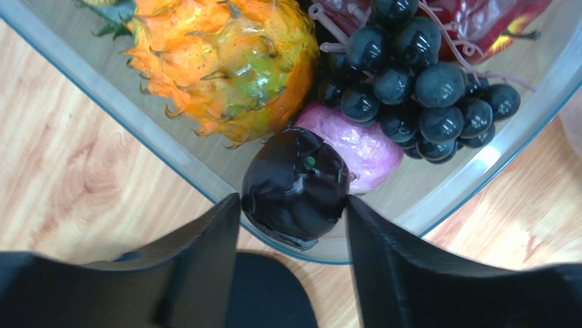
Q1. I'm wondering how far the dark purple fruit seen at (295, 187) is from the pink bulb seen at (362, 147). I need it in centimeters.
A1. 6.1

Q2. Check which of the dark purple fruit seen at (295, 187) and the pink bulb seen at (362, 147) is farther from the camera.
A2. pink bulb

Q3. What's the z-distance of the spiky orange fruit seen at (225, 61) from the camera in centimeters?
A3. 13.7

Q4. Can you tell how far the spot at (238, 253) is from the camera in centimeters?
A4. 26.0

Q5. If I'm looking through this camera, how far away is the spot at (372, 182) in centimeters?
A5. 18.9

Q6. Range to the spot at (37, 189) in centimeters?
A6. 27.1

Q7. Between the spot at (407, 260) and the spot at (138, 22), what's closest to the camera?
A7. spot at (407, 260)

